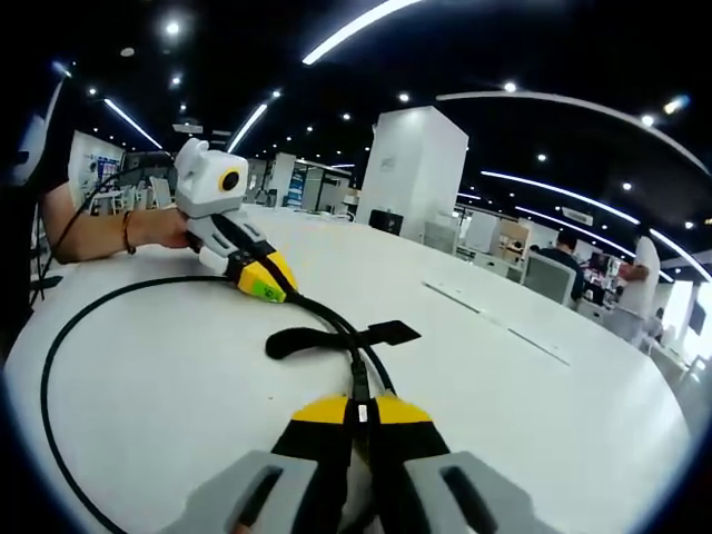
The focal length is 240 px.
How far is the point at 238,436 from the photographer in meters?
0.080

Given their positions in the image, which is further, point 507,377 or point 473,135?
point 473,135

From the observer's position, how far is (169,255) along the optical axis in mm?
253

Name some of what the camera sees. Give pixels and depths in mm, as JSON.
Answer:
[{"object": "Velcro strap", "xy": [384, 332], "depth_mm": 213}]

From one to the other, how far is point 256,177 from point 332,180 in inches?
81.21

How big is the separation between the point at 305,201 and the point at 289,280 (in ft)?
20.455

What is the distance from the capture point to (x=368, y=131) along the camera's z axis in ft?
13.157

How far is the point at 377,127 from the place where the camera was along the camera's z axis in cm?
300.6

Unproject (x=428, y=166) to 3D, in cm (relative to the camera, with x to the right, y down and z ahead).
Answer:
(87.6, -147.6, 262.3)

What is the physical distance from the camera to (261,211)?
3.292 ft

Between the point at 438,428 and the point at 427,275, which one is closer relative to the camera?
the point at 438,428

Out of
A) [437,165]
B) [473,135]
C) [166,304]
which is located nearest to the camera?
[166,304]

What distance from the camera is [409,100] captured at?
248.0 cm

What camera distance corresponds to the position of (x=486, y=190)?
4.986m

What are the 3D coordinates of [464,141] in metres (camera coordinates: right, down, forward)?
(1.588, -2.138, 2.833)

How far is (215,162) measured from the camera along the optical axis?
172 mm

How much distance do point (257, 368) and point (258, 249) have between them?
0.442 feet

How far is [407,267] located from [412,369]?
36.8 cm
